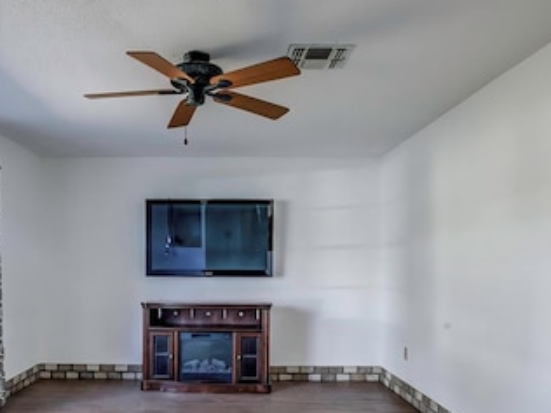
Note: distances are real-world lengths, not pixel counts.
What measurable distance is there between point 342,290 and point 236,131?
2309 mm

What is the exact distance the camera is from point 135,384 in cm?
479

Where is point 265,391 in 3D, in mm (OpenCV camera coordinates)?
(-120, 1981, 4647)

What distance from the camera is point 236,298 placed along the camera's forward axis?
17.2ft

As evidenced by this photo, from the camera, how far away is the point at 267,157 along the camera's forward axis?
17.9 ft

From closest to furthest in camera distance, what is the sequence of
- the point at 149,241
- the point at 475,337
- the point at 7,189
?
the point at 475,337 < the point at 7,189 < the point at 149,241

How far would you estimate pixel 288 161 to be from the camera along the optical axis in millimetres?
5527

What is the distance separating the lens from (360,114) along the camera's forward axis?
3.99 metres

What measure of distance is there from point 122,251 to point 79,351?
1.30 metres

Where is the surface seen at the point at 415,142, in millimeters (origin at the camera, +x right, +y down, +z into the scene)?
(1301, -581, 4701)

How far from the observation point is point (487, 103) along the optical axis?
3.51 metres

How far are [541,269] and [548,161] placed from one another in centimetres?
62

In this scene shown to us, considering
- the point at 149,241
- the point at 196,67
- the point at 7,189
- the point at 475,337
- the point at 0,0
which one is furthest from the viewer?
the point at 149,241

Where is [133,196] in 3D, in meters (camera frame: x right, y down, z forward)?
(-1.72, -0.11, 5.28)

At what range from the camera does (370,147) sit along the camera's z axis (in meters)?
5.13

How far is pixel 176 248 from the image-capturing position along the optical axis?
5119 mm

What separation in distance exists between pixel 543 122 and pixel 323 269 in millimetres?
2934

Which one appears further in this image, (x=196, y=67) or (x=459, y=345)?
(x=459, y=345)

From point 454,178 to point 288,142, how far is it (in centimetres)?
162

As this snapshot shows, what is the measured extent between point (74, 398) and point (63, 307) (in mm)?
1246

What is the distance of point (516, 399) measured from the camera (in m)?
2.95

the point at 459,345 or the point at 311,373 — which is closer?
the point at 459,345

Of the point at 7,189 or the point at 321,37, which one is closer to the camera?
the point at 321,37
